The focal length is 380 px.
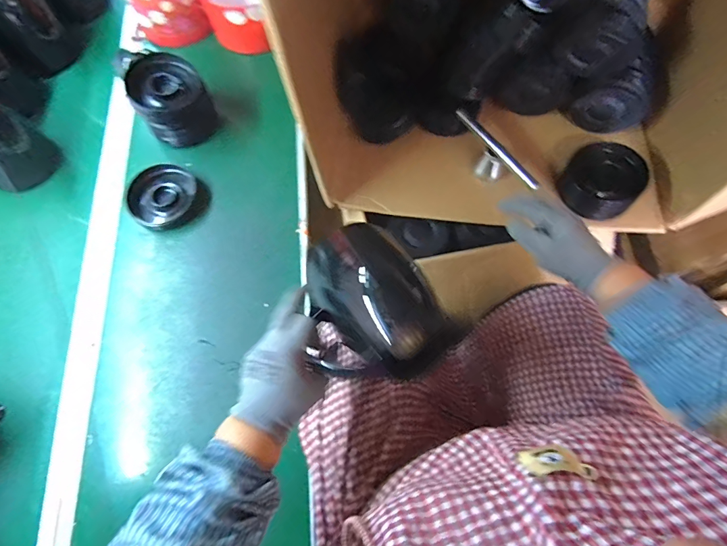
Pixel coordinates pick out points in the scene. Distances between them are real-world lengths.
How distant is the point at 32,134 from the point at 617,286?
962 mm

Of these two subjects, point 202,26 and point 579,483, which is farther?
point 202,26

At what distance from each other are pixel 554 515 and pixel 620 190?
0.60 meters

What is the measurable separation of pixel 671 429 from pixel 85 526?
2.262ft

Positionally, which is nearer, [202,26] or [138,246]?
[138,246]

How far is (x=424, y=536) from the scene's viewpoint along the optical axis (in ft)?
0.85

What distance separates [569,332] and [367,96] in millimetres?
507

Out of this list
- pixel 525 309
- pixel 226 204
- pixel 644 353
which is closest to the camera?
pixel 644 353

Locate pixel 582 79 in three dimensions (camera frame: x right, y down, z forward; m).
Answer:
(0.374, -0.331, 0.658)

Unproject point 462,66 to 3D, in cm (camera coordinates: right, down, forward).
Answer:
(17.4, -36.2, 67.4)

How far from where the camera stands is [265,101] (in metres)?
0.75

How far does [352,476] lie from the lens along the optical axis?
46.3 cm

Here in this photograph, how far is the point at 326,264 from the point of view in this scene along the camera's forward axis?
48.2 cm

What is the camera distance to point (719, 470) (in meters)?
0.26

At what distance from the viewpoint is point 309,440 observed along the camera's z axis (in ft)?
1.66

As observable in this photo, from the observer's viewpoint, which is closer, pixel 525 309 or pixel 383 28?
pixel 525 309

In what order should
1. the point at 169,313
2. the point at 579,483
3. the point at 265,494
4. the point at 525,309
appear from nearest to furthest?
1. the point at 579,483
2. the point at 265,494
3. the point at 525,309
4. the point at 169,313

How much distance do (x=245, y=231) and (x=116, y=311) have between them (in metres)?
0.24

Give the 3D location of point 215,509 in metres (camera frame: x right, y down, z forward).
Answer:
(-0.115, 0.185, 0.296)

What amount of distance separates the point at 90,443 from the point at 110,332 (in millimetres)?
162

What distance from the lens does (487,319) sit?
1.991ft

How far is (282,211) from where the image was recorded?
26.76 inches

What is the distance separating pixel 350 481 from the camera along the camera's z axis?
460 mm
